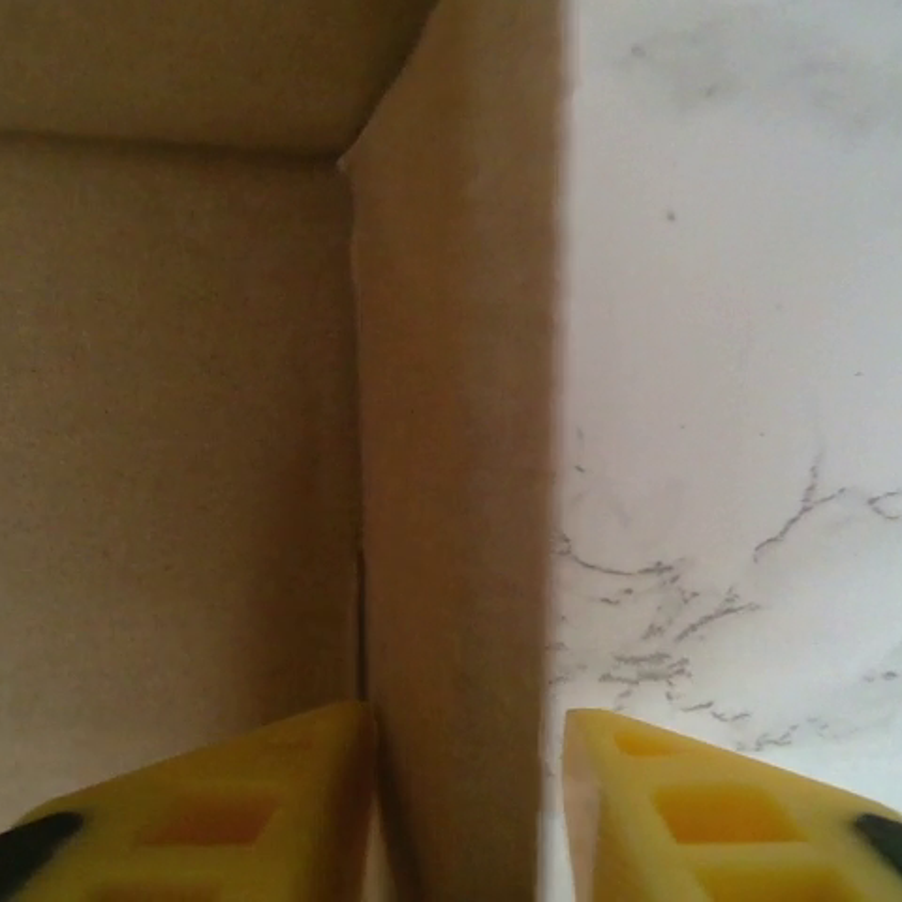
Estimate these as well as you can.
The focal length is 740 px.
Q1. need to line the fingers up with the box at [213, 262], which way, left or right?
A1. To center on the box at [213, 262], the arm must translate left.

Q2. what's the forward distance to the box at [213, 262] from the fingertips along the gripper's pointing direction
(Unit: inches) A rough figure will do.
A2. The forward offset of the box at [213, 262] from the gripper's fingertips along the gripper's pointing direction is 1in.

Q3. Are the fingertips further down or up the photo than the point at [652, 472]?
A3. The fingertips are further down in the photo.

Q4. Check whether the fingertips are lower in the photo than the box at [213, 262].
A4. Yes.

